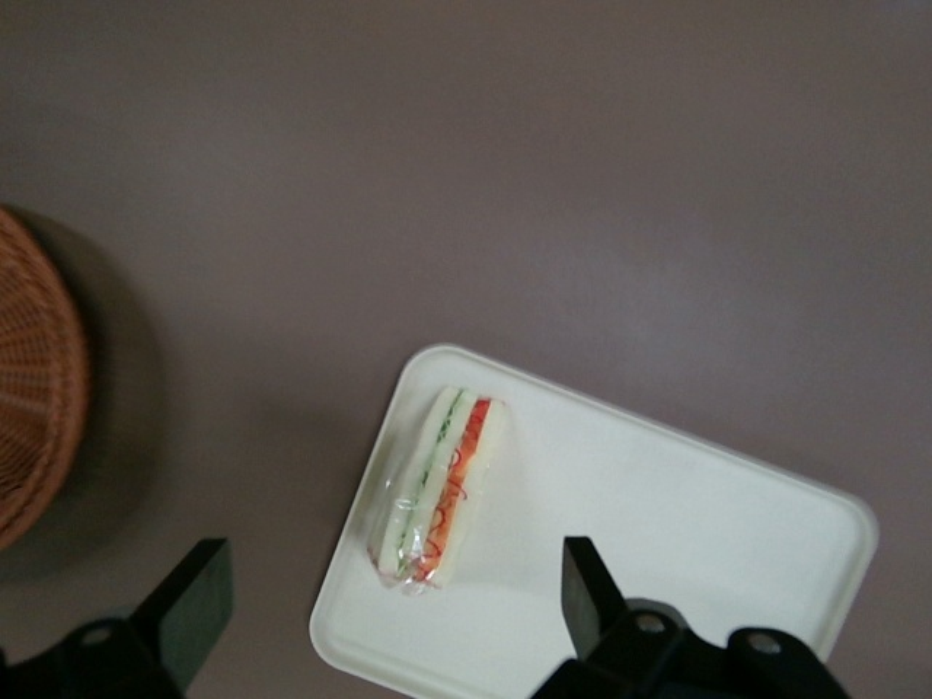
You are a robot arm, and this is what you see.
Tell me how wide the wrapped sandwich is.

Around 2.5in, I'd say.

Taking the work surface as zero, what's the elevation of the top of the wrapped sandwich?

It reaches 1.3in.

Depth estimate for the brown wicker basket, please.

About 16.3in.

